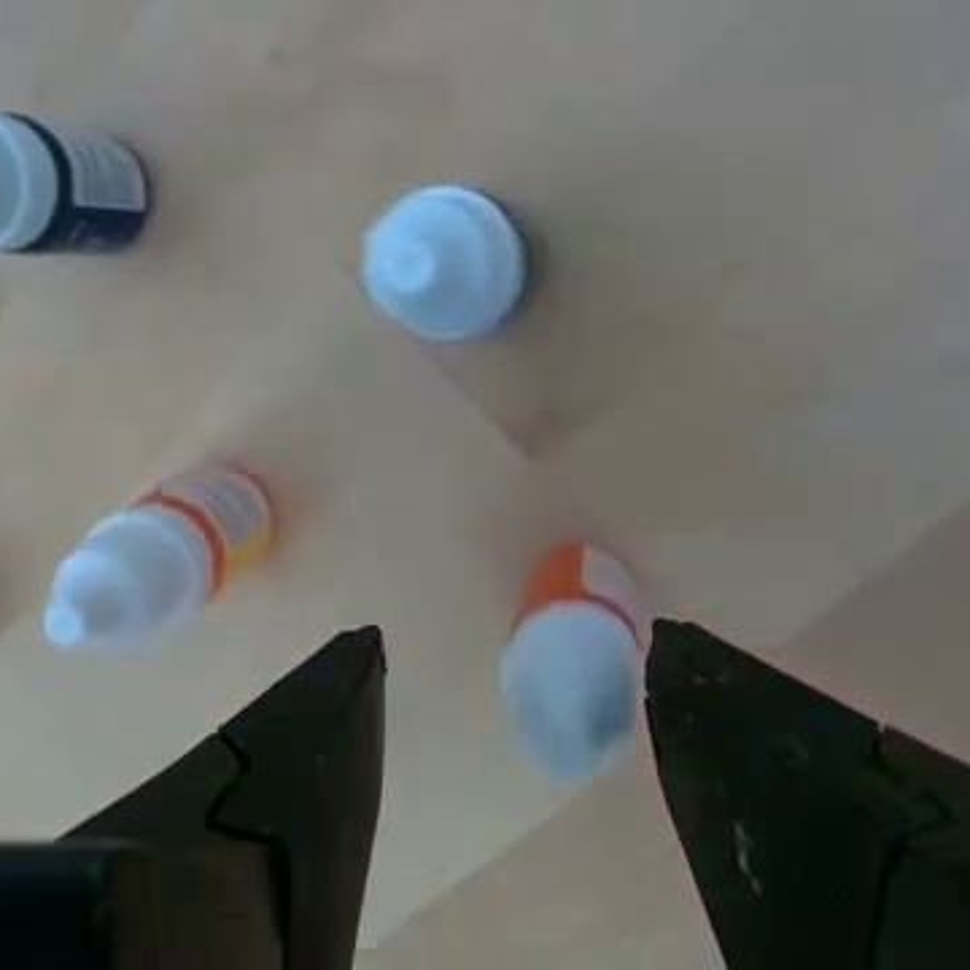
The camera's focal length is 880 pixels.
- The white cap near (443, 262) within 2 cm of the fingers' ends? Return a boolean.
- False
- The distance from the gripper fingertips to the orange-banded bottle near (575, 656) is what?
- 0.009 m
